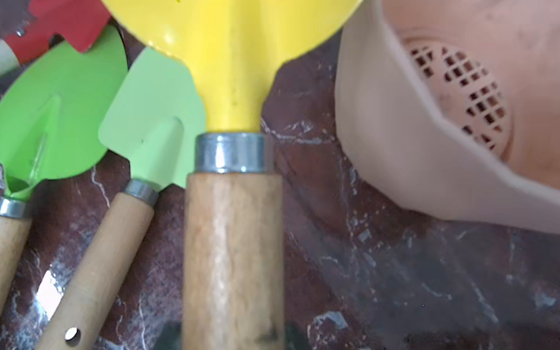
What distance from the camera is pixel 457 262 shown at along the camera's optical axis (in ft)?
0.741

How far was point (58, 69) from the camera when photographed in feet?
0.689

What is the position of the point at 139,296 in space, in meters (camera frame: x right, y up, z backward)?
(-0.078, -0.061, -0.209)

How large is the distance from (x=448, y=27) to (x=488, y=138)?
6.2 cm

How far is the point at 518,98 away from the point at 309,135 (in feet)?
0.371

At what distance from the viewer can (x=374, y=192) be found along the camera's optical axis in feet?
0.749

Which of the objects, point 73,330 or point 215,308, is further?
point 73,330

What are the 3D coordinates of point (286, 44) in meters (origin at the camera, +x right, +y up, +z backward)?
(0.001, 0.031, -0.094)

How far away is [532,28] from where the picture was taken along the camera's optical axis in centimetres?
21.1

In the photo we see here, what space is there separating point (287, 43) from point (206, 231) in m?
0.047

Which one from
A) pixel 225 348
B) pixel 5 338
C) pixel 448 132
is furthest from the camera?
pixel 5 338

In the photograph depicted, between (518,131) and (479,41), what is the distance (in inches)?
1.98

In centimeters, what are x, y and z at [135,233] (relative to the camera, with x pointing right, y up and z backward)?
(-7.6, -2.8, -19.6)

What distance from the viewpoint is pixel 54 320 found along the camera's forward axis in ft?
0.565

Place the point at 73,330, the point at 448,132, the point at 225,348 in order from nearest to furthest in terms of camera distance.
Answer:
the point at 225,348
the point at 448,132
the point at 73,330

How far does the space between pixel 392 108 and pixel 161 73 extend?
0.478ft

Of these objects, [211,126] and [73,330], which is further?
[73,330]

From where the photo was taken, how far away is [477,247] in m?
0.228

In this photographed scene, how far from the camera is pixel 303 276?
0.714 ft

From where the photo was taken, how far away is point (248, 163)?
0.080m

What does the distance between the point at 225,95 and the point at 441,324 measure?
0.185m

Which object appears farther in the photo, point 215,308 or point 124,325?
point 124,325

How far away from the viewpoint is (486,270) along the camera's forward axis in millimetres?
226
